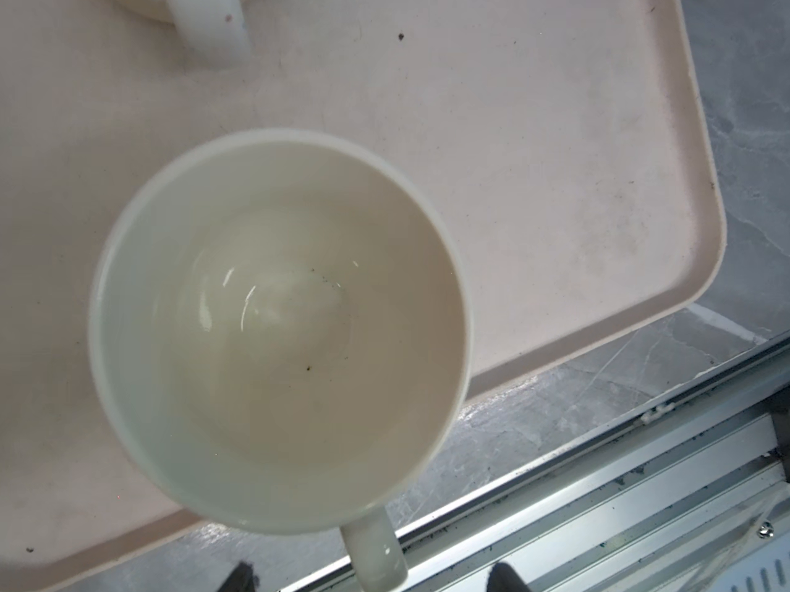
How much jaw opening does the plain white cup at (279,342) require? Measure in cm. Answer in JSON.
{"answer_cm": 8}

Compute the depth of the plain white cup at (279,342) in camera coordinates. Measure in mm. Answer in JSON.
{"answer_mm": 182}

